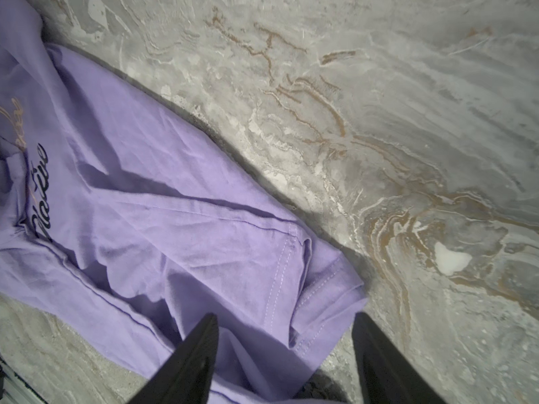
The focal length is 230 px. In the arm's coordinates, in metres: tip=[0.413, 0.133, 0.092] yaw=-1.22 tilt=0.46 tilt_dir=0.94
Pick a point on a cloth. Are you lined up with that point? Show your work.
Cloth: pixel (130, 233)
Going straight down, the gripper lands at: (315, 263)
Offset right in the image ≈ -0.189 m
Offset up in the image ≈ 0.004 m
Image right, in the arm's axes = (cos(yaw), sin(yaw)) = (cos(-1.22), sin(-1.22)) = (0.344, -0.939)
Image up, in the arm's axes = (-sin(yaw), cos(yaw)) = (0.939, 0.344)
Move = offset right * image right + offset up * image up = -0.189 * (0.344, -0.939) + 0.004 * (0.939, 0.344) = (-0.061, 0.179) m
Goal = tip + move = (0.413, 0.133) + (-0.061, 0.179) = (0.352, 0.312) m
Length of the move = sqrt((-0.061)^2 + 0.179^2) = 0.189 m
Lined up (within 0.02 m)? 0.189 >= 0.02, so no
